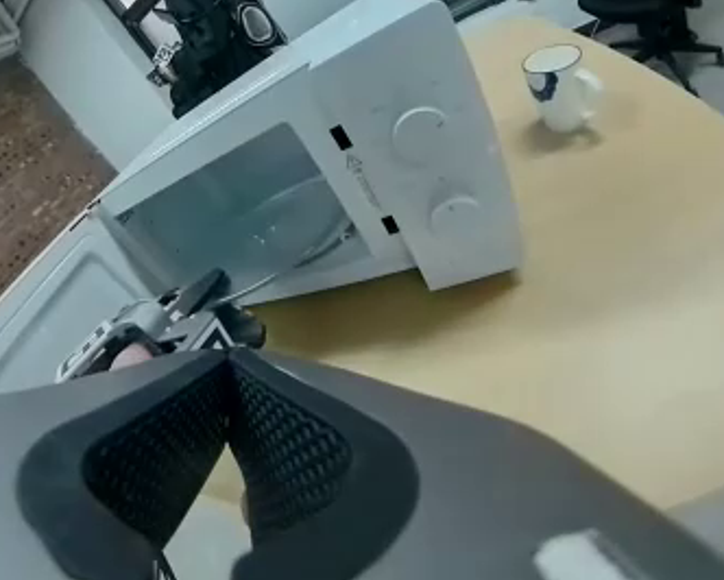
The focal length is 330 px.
[request] Quick one: depth of the spot at (118, 20)? Measure in centimetres. Reply in plain English.
[reply] I'd say 169.9 cm.
[request] Which is closer to the camera if you compare the spot at (376, 129) and the spot at (112, 44)? Reply in plain English.
[reply] The spot at (376, 129) is closer to the camera.
[request] Check which of the spot at (136, 389) and the open-doored white microwave near (395, 158) is farther from the camera. Reply in plain English.
[reply] The open-doored white microwave near (395, 158), it's more distant.
[request] How far does the camera sit from the spot at (101, 145)? Measure in centimetres. Reply in plain English.
[reply] That's 248.9 cm.
[request] What is the depth value of the spot at (336, 79)? Measure in centimetres. Reply in plain English.
[reply] The spot at (336, 79) sits about 18.7 cm away.
[request] Estimate how far from the lens the spot at (18, 182) is. Measure in centimetres. Reply in plain English.
[reply] It's about 172.5 cm away.
